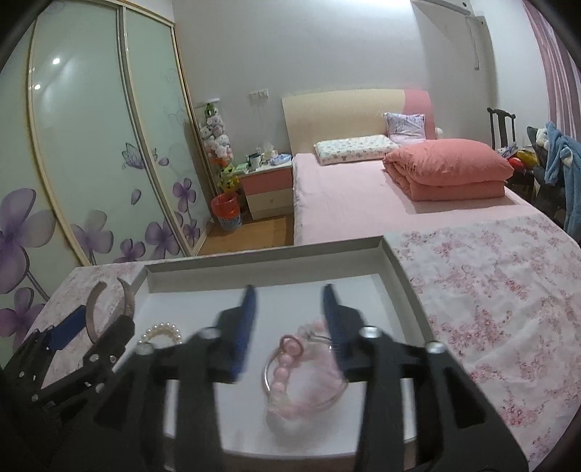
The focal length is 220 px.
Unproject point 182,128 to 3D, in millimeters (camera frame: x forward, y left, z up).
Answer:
(1666, 956, 968)

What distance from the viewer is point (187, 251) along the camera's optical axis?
160.8cm

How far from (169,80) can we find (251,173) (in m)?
1.192

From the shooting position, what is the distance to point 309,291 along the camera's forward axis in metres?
0.231

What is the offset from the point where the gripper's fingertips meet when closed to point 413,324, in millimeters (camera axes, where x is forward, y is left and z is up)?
(27, -103, -37)

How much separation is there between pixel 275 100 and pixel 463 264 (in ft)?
6.714

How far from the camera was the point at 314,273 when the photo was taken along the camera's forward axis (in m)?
0.248

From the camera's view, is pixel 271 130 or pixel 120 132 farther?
pixel 271 130

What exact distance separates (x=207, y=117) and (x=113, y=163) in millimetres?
1041

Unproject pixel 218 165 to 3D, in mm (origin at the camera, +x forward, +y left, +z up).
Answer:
(1932, 666, 668)

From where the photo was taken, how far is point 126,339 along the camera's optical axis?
0.357 feet

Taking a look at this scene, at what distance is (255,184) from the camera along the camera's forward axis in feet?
6.097

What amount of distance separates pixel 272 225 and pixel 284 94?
1.211 meters

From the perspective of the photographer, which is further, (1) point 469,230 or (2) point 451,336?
(1) point 469,230

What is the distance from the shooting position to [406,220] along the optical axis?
849 mm

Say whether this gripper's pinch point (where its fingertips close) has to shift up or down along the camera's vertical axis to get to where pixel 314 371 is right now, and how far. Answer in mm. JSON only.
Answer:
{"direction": "down", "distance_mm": 71}

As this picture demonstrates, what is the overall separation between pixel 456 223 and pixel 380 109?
1.454m

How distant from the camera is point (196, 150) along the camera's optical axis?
191.1cm

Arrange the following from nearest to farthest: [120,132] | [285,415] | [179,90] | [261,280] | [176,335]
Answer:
[285,415] → [176,335] → [261,280] → [120,132] → [179,90]

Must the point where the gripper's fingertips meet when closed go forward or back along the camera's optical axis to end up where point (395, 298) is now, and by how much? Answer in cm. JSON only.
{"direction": "forward", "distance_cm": 6.5}

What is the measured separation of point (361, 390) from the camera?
0.132 meters

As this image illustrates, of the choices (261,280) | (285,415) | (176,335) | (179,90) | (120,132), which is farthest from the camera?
(179,90)

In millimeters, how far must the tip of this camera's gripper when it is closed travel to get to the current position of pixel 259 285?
129

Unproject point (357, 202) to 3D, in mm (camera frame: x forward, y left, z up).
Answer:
(1051, -330, 166)

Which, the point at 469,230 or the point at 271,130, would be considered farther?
the point at 271,130

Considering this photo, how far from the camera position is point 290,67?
5.230 ft

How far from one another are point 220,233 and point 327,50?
6.542 ft
